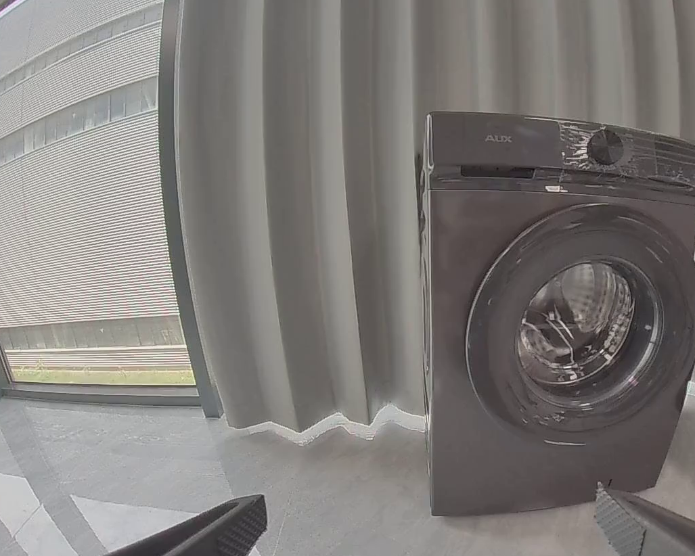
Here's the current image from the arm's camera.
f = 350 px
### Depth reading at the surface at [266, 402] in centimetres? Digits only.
113.7

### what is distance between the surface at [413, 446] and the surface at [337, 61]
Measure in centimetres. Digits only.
110.3

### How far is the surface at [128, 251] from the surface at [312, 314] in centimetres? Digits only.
89.9

